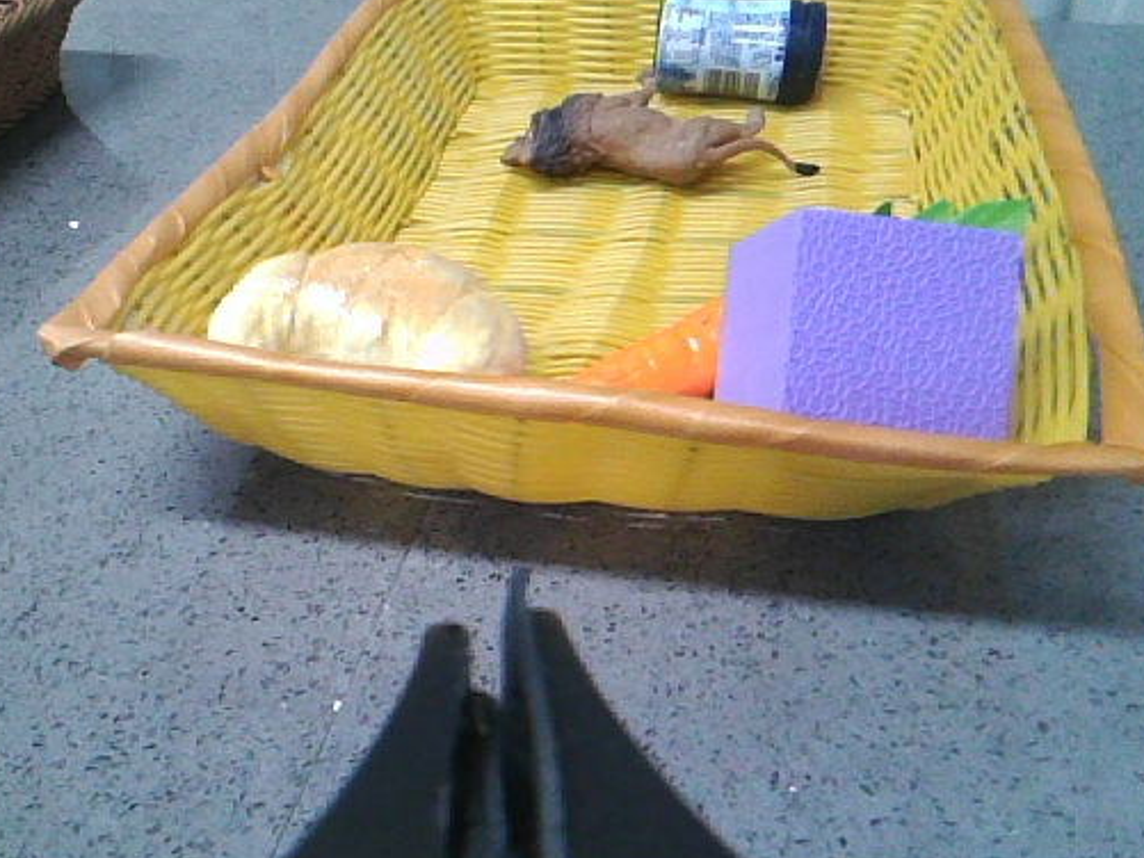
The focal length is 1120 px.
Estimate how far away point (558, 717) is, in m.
0.090
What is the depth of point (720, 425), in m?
0.272
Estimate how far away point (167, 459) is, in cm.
38.0
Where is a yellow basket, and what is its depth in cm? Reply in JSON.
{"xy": [941, 103], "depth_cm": 50.6}
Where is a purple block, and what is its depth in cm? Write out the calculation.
Position in the image: (871, 320)
Endpoints: (727, 303), (1017, 336)
Size in pixels = √((1017 − 727)² + (336 − 303)²) = 292 px
True size ≈ 7.8 cm
Depth = focal length × true size / size in pixels = 1120 × 7.8 / 292 = 29.9 cm
